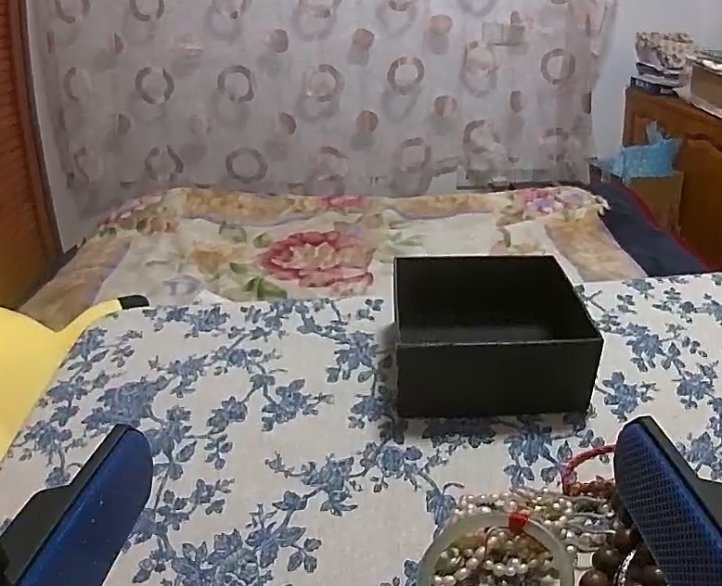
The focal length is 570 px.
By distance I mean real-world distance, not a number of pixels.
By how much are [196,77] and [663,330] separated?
1.999 m

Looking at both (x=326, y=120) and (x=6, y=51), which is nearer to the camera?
(x=6, y=51)

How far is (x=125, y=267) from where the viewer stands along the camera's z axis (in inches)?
44.96

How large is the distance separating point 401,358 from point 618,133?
2.318 metres

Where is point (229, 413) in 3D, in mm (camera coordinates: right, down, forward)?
(-88, 80, 369)

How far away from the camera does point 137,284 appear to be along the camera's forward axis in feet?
3.494

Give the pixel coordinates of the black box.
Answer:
(494, 336)

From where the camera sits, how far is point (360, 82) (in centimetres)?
208.1

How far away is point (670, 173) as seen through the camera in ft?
5.985

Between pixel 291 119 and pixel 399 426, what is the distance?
1940 millimetres

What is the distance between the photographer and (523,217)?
1.440 metres

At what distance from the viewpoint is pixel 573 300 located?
0.385 metres

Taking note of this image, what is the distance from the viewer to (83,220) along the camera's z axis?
2.216 metres

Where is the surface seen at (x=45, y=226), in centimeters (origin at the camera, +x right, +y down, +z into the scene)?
(-77.3, -15.3, 123.5)

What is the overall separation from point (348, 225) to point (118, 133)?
1.240 m

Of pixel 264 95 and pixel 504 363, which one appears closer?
pixel 504 363

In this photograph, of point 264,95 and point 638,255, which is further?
point 264,95

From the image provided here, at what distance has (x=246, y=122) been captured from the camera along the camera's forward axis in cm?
210.8
